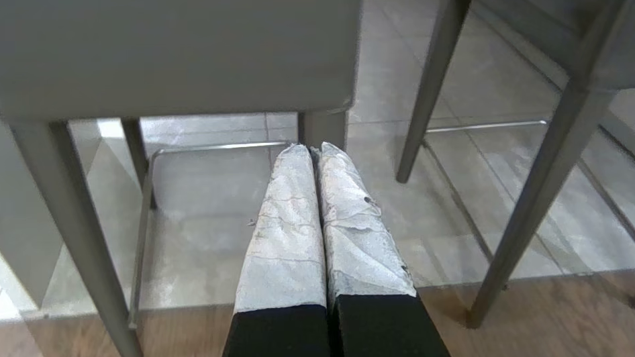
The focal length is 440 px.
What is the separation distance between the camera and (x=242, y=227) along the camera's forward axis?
105.8 centimetres

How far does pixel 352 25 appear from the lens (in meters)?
0.418

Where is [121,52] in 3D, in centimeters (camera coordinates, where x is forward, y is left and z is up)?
(39.8, 18.6, 12.1)

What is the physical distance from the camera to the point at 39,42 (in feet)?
1.243

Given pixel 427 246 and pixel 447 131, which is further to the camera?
pixel 447 131

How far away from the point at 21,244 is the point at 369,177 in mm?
853

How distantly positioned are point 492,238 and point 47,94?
98.4 cm

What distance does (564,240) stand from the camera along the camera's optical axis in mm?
1086

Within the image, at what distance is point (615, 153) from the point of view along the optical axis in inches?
52.74

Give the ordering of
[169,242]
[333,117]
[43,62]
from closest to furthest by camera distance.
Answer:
[43,62]
[333,117]
[169,242]

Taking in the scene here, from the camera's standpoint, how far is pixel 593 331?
0.911 metres

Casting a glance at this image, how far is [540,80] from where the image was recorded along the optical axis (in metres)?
1.632

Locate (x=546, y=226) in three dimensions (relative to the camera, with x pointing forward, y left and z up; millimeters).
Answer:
(1118, -556, -118)

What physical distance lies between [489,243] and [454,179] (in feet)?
0.742

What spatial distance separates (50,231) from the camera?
918mm

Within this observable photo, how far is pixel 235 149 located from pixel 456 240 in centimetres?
65.6

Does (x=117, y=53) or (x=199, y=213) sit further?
(x=199, y=213)

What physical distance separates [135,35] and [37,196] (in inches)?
26.45

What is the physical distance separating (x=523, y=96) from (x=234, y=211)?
3.559 ft

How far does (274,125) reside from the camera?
1405mm

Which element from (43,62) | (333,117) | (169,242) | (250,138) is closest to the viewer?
(43,62)

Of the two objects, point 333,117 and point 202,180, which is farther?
point 202,180

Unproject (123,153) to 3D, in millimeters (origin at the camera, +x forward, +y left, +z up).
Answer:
(1257, 583, 76)
